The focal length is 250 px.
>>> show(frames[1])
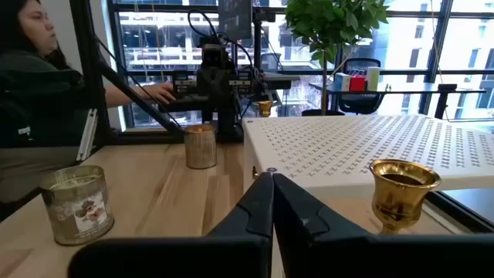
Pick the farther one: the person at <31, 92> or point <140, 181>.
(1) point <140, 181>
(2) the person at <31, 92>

(2)

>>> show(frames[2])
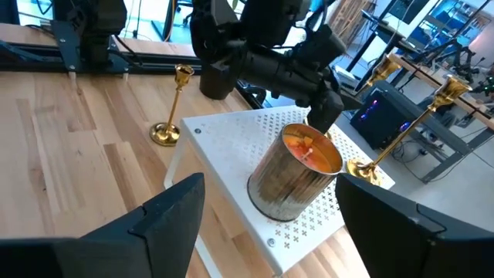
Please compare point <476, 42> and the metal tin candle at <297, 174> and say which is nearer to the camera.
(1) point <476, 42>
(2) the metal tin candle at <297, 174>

(2)

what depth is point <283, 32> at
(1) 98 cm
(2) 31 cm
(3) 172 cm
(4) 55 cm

(2)

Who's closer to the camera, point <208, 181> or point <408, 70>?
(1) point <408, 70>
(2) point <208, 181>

(2)

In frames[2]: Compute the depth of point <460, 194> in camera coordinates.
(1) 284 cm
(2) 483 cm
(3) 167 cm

(1)

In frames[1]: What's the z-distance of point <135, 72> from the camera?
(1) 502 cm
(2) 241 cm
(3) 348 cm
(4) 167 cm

(3)

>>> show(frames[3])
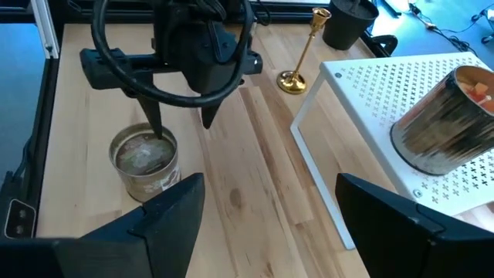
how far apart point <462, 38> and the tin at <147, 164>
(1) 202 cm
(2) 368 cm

(2)

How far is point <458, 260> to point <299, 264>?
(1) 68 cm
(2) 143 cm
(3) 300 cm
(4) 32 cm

(4)

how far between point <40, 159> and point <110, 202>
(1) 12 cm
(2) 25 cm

(1)

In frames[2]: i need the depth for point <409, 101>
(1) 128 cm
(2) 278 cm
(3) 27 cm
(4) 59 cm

(2)

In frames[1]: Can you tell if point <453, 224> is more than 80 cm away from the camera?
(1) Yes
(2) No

(2)

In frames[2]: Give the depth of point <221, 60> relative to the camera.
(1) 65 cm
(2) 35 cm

(2)

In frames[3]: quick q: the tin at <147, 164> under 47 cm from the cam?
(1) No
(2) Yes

(2)

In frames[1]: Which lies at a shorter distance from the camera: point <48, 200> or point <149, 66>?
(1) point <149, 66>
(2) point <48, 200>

(2)

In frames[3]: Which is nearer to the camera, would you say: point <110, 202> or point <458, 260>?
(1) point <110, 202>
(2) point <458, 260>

(2)

